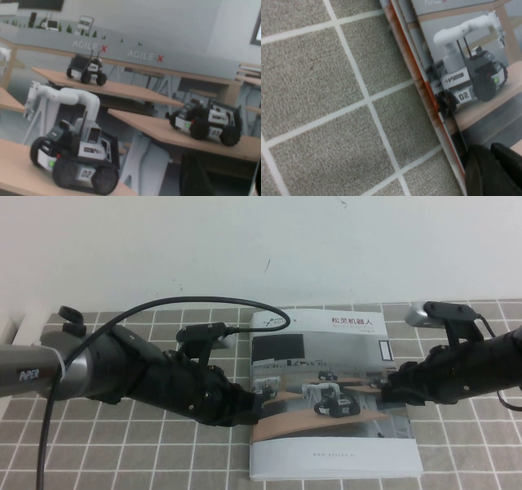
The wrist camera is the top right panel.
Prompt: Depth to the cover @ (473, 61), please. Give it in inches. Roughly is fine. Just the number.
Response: 5

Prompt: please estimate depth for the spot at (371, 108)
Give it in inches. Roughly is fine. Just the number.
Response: 5

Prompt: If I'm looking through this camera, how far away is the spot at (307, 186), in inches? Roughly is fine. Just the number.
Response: 4

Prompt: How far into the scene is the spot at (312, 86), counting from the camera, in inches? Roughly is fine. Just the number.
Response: 4

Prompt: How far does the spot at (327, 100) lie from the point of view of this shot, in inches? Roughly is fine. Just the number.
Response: 4

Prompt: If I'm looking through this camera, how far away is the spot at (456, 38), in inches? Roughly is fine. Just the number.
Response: 5

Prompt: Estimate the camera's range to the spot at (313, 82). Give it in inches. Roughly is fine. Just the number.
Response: 4

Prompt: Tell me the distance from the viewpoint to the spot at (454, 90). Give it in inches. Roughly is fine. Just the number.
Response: 5

